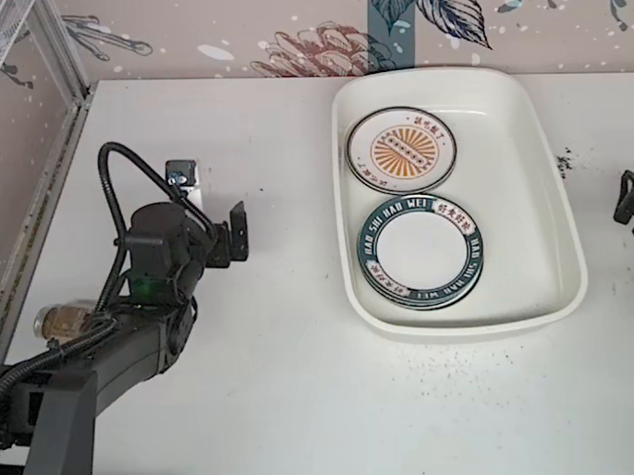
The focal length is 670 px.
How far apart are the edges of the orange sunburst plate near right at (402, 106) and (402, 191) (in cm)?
15.9
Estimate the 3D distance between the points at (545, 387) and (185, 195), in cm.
52.7
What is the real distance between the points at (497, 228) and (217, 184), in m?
0.447
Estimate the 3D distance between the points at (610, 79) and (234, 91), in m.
0.695
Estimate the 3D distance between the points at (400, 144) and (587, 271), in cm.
36.9
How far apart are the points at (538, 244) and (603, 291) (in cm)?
11.2
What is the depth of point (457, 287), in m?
0.931
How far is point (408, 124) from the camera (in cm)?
114.5
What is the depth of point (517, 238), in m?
1.008
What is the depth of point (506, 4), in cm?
116.3
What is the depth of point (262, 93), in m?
1.273
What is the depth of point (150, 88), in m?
1.239
